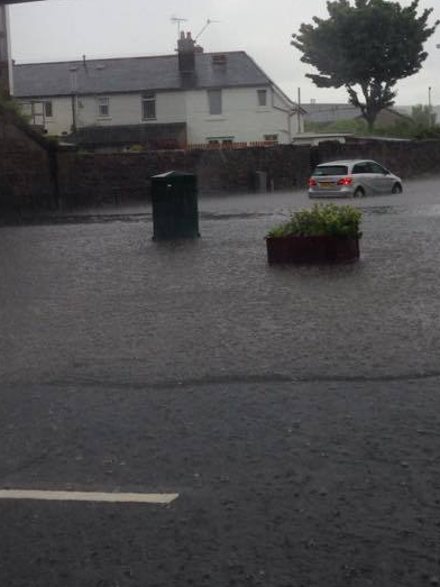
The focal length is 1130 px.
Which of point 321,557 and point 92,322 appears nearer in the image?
point 321,557

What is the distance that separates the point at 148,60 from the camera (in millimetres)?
72103

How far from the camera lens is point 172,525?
5527 millimetres

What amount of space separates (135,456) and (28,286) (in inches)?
394

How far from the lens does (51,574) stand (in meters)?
4.91

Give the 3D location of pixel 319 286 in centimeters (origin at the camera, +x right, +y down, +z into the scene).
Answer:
(130, -9, 1487)

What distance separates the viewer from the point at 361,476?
624 cm

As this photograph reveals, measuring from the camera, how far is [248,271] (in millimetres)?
17145

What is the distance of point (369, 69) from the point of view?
75.2 m

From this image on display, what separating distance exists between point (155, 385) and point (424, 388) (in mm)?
2113

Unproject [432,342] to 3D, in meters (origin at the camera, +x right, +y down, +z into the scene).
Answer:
(1.94, 0.45, 10.43)

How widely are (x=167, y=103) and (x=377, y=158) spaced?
17.7m

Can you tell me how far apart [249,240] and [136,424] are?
49.5 feet

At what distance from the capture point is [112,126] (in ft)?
227

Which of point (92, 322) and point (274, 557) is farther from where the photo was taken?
point (92, 322)

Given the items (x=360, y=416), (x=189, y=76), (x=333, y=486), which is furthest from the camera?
(x=189, y=76)

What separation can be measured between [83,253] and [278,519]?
16328 mm

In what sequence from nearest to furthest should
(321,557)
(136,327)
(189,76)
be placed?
(321,557) < (136,327) < (189,76)

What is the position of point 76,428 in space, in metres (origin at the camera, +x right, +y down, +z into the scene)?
(-0.96, 0.90, 7.68)

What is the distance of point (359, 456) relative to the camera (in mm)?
6639

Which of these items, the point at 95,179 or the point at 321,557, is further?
the point at 95,179

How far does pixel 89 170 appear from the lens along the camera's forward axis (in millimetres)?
43591

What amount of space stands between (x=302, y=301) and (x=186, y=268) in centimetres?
471
